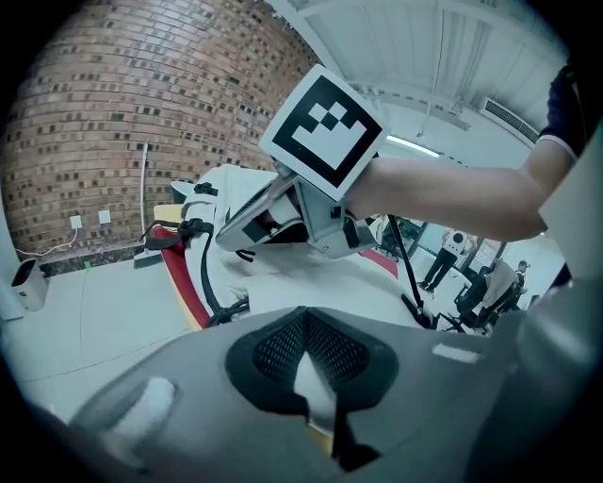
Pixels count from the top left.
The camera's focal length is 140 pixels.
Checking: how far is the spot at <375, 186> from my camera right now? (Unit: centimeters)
It's roughly 12.1 cm from the lens.
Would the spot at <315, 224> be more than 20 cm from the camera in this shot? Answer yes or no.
No.
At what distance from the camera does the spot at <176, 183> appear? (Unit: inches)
26.5 in or so.
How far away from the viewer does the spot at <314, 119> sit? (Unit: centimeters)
Somewhere near 6.9 cm.
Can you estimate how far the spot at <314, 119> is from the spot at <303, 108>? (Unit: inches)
Straight line: 0.4 in.
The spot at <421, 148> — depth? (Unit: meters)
It's about 2.086 m away.
